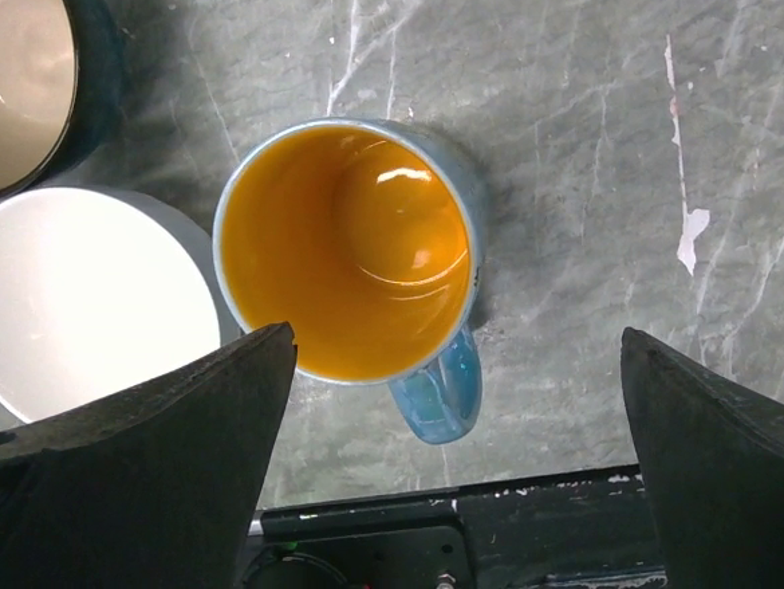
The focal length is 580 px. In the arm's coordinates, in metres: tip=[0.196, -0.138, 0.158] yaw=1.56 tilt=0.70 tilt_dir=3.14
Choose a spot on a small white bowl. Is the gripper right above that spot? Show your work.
Small white bowl: pixel (90, 307)
Where the gripper would land: (460, 307)
Error right in the picture: about -0.172 m
Error up in the picture: about -0.020 m
Picture right, in the arm's axes = (cos(yaw), sin(yaw)) = (cos(1.56), sin(1.56)) = (0.011, 1.000)
Picture up, in the arm's axes = (-sin(yaw), cos(yaw)) = (-1.000, 0.011)
Move = error right * picture right + error up * picture up = -0.172 * (0.011, 1.000) + (-0.020) * (-1.000, 0.011) = (0.018, -0.172) m
New position = tip + move = (0.196, -0.138) + (0.018, -0.172) = (0.214, -0.310) m
Length of the move = sqrt(0.018^2 + (-0.172)^2) = 0.173 m
Lined up (within 0.02 m)? 0.173 >= 0.02, so no
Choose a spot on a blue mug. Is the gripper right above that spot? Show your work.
Blue mug: pixel (303, 260)
Where the gripper would land: (460, 307)
Error right in the picture: about -0.067 m
Error up in the picture: about 0.005 m
Picture right, in the arm's axes = (cos(yaw), sin(yaw)) = (cos(1.56), sin(1.56)) = (0.011, 1.000)
Picture up, in the arm's axes = (-sin(yaw), cos(yaw)) = (-1.000, 0.011)
Move = error right * picture right + error up * picture up = -0.067 * (0.011, 1.000) + 0.005 * (-1.000, 0.011) = (-0.006, -0.067) m
New position = tip + move = (0.196, -0.138) + (-0.006, -0.067) = (0.190, -0.205) m
Length of the move = sqrt((-0.006)^2 + (-0.067)^2) = 0.067 m
Lined up (within 0.02 m)? 0.067 >= 0.02, so no
